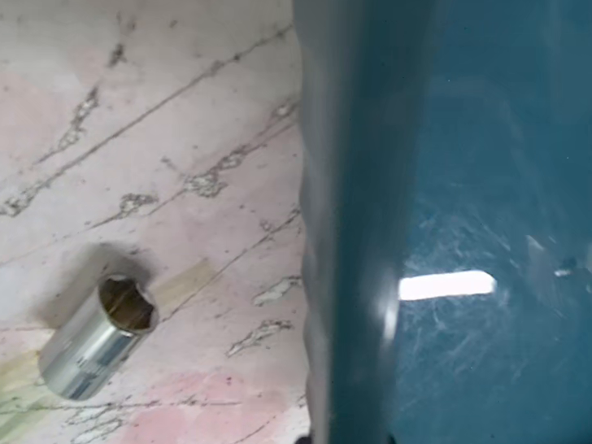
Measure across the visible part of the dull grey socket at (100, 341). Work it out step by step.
Physical size ≈ 1.6 cm
Opposite edges: (72, 316), (123, 361)
Apparent size = √((123 − 72)² + (361 − 316)²) = 68 px
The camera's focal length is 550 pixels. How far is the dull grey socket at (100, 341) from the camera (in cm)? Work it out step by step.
Depth = focal length × physical size / apparent size = 550 × 1.6 / 68 = 12.9 cm
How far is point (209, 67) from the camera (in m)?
0.118
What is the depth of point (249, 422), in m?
0.194
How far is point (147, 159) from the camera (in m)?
0.126
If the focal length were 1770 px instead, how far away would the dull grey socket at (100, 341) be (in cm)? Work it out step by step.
Depth = focal length × physical size / apparent size = 1770 × 1.6 / 68 = 41.6 cm
